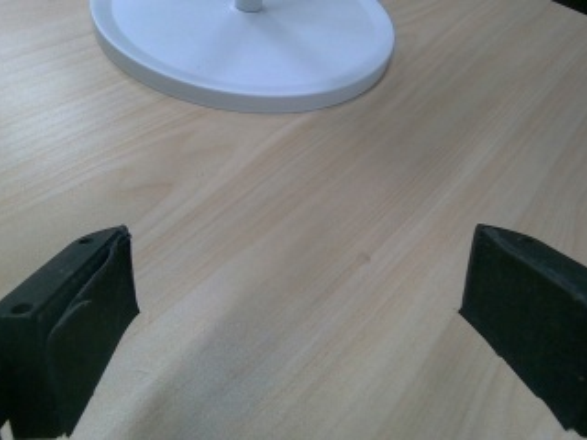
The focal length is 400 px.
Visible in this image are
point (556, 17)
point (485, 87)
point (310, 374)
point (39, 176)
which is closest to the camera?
point (310, 374)

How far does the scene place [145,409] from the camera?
125mm

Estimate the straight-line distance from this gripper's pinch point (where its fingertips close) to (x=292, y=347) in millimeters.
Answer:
52

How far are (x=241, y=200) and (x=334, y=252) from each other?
0.160ft

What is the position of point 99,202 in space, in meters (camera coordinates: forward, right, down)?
(0.168, -0.085, -0.008)

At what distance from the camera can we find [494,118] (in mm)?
266

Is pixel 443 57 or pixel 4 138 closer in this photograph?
pixel 4 138

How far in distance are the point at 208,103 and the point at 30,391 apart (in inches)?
7.22

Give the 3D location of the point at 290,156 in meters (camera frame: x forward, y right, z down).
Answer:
(0.208, -0.002, -0.033)

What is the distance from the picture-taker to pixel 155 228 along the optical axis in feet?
0.546

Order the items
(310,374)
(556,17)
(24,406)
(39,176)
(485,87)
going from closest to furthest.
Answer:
(24,406), (310,374), (39,176), (485,87), (556,17)

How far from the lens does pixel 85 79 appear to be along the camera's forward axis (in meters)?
0.216

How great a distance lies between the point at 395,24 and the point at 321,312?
0.263 metres

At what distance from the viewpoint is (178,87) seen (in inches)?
8.46

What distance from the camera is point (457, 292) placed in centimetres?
17.7

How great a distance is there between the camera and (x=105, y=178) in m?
0.177

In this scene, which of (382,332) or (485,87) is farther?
(485,87)

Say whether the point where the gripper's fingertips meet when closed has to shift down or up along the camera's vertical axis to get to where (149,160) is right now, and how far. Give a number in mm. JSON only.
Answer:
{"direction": "up", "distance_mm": 37}

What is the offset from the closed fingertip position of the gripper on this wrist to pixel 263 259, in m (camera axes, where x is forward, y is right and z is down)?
(0.054, -0.013, 0.009)

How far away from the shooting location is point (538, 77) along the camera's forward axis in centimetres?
31.0

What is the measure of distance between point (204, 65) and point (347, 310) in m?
0.160

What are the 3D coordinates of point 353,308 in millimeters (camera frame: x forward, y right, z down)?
(162, 24, 36)

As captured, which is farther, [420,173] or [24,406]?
[420,173]

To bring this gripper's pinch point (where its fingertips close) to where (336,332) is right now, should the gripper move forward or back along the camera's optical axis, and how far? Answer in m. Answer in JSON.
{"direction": "forward", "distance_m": 0.041}

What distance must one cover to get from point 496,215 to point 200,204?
148 mm

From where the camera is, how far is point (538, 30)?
1.185ft

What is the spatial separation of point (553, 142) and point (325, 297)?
196 millimetres
